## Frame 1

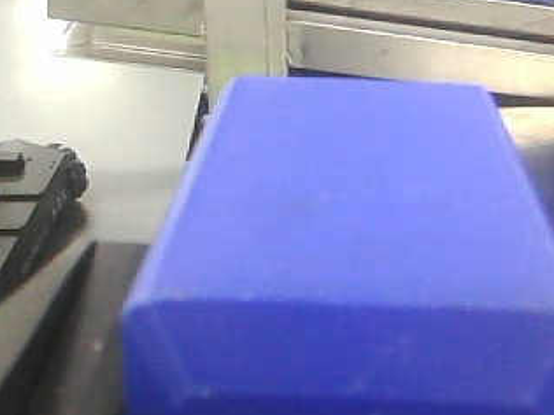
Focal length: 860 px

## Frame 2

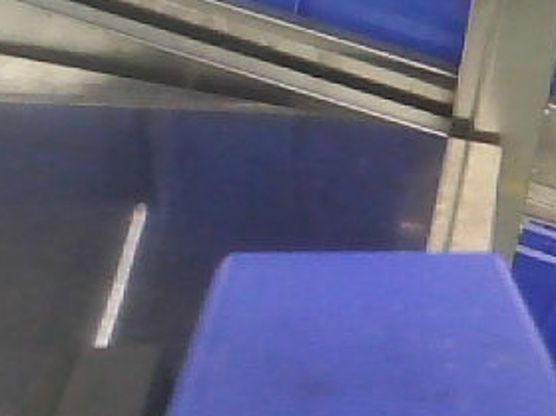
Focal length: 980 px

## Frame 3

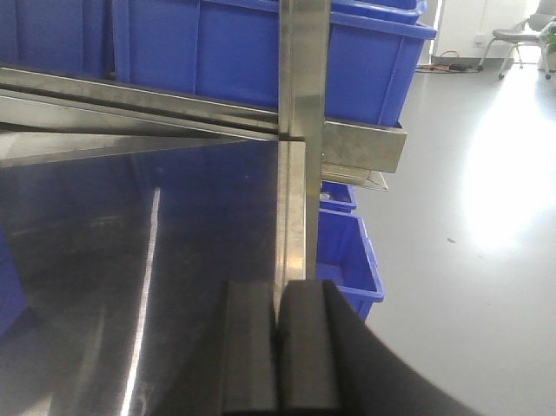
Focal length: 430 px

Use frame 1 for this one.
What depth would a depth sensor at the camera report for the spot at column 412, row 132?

11.6 cm

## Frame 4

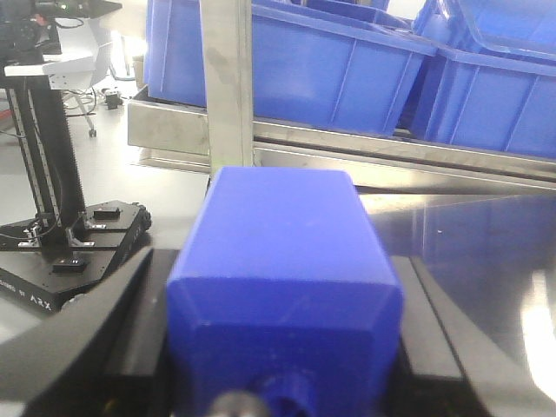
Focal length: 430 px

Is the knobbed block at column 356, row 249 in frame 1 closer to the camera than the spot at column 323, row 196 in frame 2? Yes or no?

Yes

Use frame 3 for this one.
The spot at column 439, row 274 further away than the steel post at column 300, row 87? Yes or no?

Yes

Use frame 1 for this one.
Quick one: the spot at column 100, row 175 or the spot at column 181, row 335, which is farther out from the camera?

The spot at column 100, row 175

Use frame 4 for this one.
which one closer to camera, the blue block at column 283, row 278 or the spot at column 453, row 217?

The blue block at column 283, row 278

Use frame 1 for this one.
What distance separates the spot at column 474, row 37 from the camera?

68.9 cm

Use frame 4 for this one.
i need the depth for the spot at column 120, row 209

181.0 cm

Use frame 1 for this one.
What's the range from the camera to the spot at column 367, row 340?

7.3 cm

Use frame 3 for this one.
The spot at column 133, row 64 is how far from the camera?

63.8 cm

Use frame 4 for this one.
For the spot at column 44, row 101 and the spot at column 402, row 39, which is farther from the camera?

The spot at column 44, row 101

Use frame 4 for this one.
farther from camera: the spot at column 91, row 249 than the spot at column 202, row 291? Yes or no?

Yes

